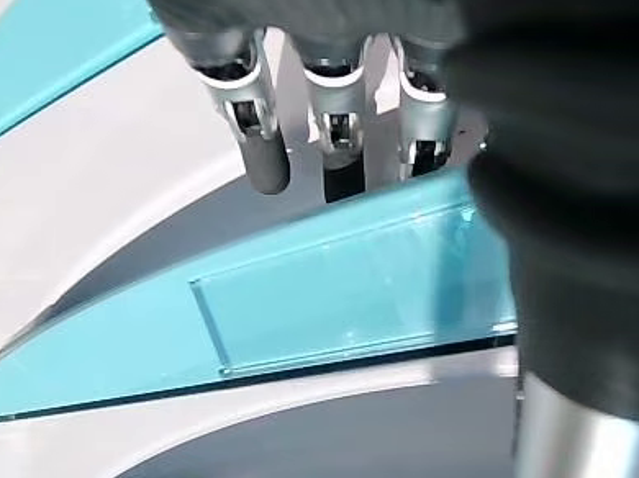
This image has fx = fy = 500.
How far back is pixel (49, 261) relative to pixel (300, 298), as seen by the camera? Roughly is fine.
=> 0.10 m
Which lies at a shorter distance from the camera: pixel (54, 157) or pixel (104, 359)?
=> Pixel (104, 359)
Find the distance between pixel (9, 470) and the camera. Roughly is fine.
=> 0.27 m
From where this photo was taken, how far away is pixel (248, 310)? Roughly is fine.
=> 0.17 m
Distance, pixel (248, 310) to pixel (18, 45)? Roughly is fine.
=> 0.18 m
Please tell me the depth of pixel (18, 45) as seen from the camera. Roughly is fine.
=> 0.27 m
